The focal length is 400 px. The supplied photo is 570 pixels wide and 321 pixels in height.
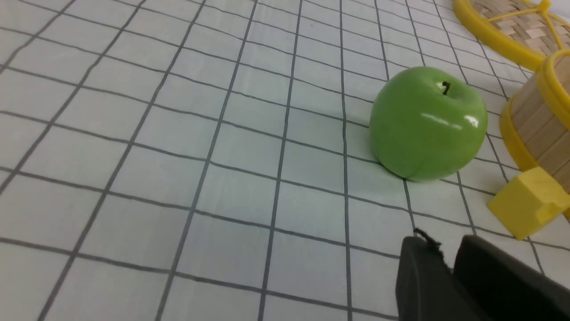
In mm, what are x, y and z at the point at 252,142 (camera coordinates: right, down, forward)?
(-24, -16, 279)

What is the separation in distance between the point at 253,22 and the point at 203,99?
0.133 meters

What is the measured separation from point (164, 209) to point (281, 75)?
0.555 feet

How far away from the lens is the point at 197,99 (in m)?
0.293

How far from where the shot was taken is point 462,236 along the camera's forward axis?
0.906 feet

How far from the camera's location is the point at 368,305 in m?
0.221

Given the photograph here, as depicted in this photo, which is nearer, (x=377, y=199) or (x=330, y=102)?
(x=377, y=199)

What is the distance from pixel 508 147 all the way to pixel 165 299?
32.1cm

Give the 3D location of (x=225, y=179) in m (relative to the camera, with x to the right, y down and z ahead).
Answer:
(-0.039, 0.008, 0.251)

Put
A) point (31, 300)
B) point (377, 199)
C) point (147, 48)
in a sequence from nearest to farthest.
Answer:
point (31, 300), point (377, 199), point (147, 48)

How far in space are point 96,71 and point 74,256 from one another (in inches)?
5.71

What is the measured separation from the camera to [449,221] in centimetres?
28.2

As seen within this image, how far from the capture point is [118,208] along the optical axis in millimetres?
218

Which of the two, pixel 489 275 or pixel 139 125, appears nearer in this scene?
pixel 489 275

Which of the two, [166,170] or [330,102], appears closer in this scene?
[166,170]

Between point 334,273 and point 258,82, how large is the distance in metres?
0.171

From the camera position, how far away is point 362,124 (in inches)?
12.95

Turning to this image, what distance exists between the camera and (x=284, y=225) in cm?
24.0

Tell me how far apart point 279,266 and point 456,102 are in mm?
150

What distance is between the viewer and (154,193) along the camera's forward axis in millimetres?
230

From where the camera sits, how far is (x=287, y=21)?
412mm

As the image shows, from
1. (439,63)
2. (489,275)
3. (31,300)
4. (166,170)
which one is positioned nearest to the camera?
(489,275)

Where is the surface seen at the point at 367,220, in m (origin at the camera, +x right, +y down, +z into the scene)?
(0.052, 0.036, 0.261)
